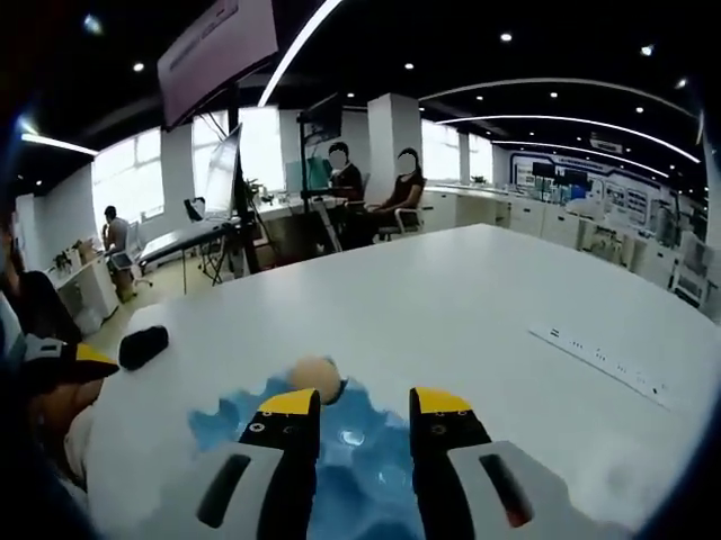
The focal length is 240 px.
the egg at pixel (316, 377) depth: 16.5 centimetres
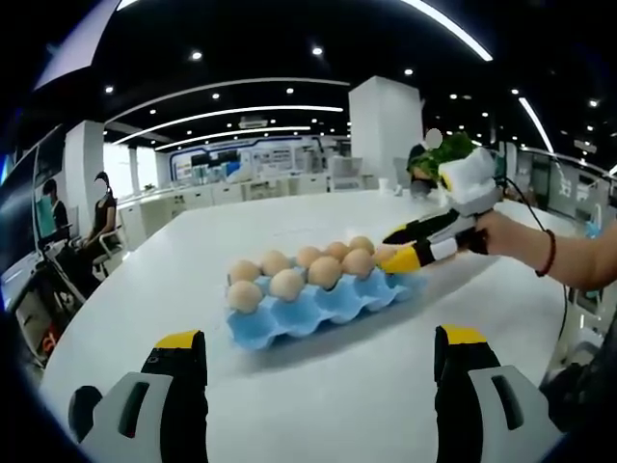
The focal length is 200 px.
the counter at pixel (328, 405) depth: 12.4 centimetres
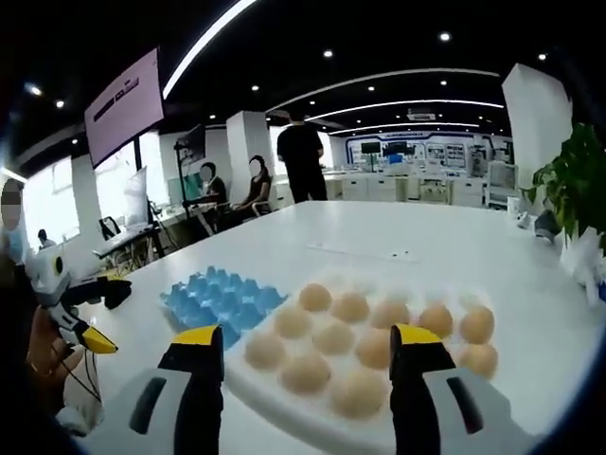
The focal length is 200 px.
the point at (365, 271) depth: 38.1 centimetres
